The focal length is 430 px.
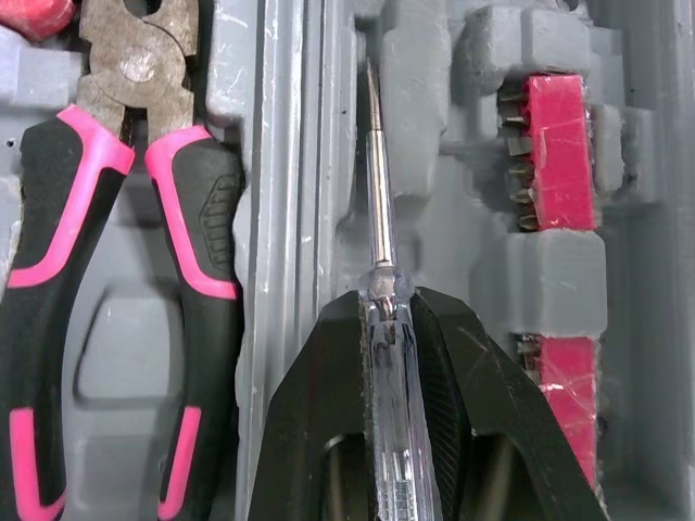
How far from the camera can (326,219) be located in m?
0.107

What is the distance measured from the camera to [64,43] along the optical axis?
11.2cm

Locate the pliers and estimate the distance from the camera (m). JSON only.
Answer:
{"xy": [87, 201], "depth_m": 0.097}

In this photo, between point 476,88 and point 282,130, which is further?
point 476,88

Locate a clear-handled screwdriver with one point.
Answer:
(375,207)

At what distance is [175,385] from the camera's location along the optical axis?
0.110m

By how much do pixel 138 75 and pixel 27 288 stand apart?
0.183 feet

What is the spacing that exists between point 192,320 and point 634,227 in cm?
13.5

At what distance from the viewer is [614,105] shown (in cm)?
13.7

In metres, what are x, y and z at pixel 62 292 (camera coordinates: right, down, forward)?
(-0.067, 0.007, 0.098)

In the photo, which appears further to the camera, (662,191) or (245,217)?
(662,191)

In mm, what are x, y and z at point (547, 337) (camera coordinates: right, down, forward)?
(55, 21, 117)

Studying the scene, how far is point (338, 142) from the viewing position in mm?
111

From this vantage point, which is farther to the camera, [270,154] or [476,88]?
[476,88]

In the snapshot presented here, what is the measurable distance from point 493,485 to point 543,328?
6.6 cm

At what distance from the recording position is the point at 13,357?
94 millimetres

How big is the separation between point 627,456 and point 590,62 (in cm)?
12.0

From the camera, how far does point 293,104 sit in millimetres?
108

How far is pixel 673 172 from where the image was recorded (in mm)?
126
